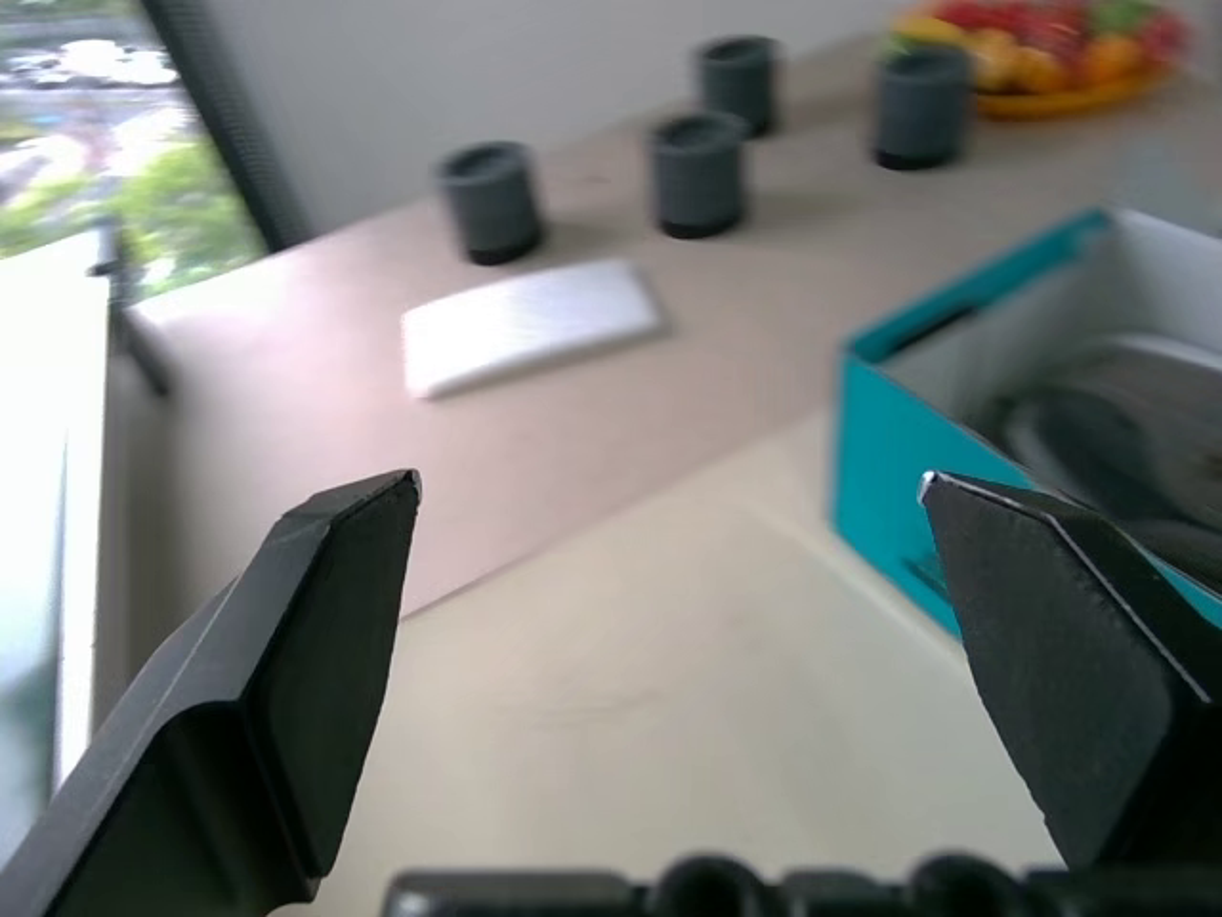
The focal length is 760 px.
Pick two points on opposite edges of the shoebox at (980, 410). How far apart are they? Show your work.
True span ≈ 16.4 cm
Edges: (849, 542), (1169, 222)
Apparent span = √((1169 - 849)² + (542 - 222)²) = 453 px
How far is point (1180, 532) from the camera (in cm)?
23.7
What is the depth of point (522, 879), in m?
0.053
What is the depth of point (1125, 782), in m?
0.065
